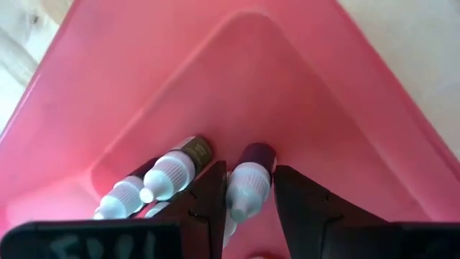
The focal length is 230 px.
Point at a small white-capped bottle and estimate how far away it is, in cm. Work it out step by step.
Pixel: (249, 182)
Edges: (229, 178), (270, 187)
Apparent size = √((270 - 229)² + (187 - 178)²) = 42 px
Physical size ≈ 1.8 cm
Depth = focal length × physical size / apparent size = 230 × 1.8 / 42 = 9.9 cm
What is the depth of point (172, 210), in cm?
6.4
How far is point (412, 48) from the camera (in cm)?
9.7
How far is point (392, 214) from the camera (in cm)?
12.0
